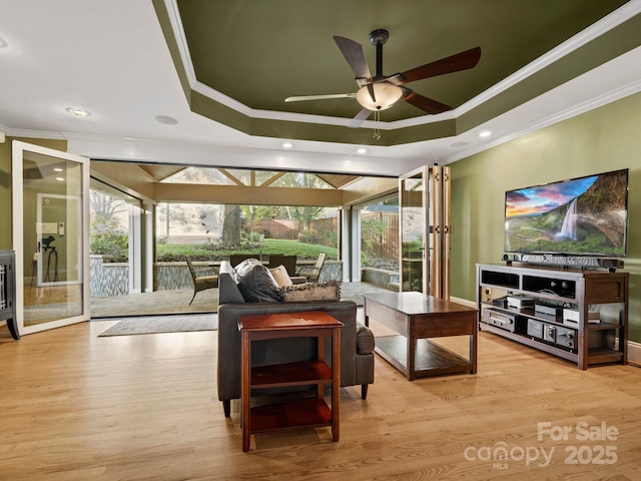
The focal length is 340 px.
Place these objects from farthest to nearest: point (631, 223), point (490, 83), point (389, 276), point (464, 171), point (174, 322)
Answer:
point (389, 276) → point (464, 171) → point (174, 322) → point (490, 83) → point (631, 223)

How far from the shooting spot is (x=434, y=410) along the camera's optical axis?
217cm

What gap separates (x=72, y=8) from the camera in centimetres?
206

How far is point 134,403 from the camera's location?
227cm

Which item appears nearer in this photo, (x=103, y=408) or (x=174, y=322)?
(x=103, y=408)

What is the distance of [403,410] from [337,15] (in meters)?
2.81

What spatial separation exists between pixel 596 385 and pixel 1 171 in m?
6.60

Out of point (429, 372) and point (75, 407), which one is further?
point (429, 372)

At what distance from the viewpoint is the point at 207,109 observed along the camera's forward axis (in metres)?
3.80

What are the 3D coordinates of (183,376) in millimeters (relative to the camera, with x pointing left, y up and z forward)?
(1093, -1085, 2729)

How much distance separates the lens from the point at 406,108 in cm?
433

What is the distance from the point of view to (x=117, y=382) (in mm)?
2613

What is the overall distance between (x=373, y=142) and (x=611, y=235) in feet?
9.73

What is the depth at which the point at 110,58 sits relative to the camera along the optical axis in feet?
8.59

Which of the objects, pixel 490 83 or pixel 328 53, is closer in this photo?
pixel 328 53

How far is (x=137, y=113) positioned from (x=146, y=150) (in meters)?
1.08

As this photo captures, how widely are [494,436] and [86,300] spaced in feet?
16.1

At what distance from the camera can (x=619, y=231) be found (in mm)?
2953

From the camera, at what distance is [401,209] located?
5.56m

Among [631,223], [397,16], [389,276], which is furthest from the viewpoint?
[389,276]

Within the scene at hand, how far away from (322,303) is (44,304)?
398 centimetres

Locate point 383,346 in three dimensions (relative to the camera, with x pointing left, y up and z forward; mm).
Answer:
(-617, -1042, 3365)

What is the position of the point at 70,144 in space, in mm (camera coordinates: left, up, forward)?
(3279, 1255, 4477)
